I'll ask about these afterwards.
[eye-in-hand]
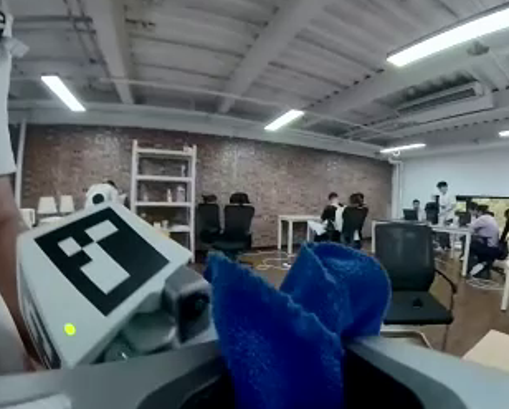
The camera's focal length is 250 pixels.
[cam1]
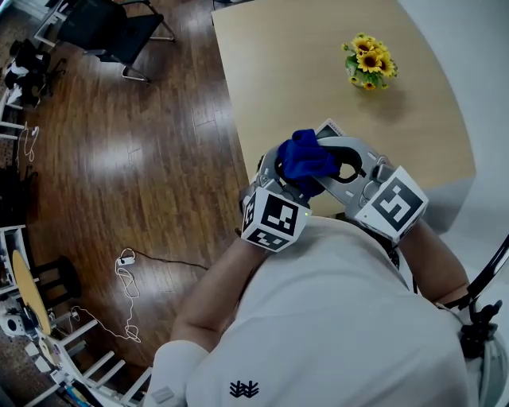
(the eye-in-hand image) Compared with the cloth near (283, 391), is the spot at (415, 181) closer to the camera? No
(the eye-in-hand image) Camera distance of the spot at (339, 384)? 0.06 m
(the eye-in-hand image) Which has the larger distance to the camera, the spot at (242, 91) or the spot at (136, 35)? The spot at (242, 91)
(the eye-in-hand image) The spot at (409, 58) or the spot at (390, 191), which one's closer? The spot at (409, 58)
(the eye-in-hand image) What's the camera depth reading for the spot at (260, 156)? 4.97 m
